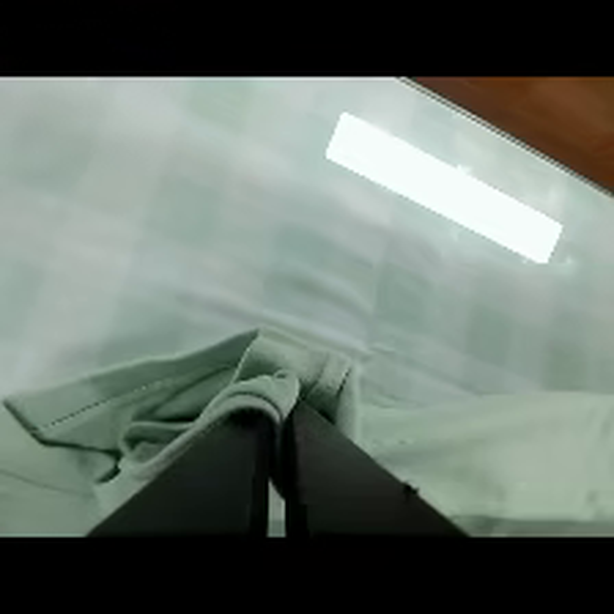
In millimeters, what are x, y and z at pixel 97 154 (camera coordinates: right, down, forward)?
(-102, -88, 356)

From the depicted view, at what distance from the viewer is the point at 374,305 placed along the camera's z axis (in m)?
0.416

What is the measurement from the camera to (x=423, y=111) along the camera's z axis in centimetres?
46.5

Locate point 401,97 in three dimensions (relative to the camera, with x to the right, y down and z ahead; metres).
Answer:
(0.080, -0.154, 0.458)

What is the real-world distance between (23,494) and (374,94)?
1.081 ft

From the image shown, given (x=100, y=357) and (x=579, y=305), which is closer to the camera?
(x=100, y=357)

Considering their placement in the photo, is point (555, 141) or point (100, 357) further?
point (555, 141)

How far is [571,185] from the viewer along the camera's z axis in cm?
51.9

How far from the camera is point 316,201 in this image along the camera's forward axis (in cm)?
41.2

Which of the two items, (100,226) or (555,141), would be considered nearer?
(100,226)

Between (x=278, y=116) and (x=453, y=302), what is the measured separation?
0.169 m

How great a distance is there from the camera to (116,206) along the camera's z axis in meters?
0.355

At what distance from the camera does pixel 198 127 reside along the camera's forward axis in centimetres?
38.6

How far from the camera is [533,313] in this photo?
1.560 feet

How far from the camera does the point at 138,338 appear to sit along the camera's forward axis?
346 millimetres

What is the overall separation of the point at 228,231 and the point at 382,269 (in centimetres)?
10.6

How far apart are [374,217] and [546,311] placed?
15.6 centimetres

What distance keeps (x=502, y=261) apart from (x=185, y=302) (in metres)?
0.240

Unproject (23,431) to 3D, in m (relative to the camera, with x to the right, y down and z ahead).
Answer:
(-0.120, 0.052, 0.302)

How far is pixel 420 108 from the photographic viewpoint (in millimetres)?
464

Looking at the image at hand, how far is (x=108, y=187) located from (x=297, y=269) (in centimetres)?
11.8
